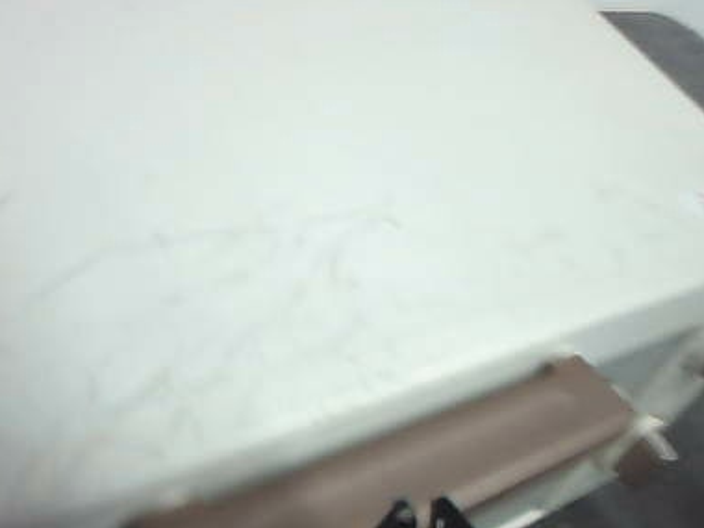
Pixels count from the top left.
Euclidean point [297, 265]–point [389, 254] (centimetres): 2.7
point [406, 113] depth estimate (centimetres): 27.5
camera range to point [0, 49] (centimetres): 23.7
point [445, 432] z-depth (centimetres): 20.5
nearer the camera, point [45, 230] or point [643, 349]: point [45, 230]
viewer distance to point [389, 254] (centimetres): 22.3
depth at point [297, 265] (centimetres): 21.0
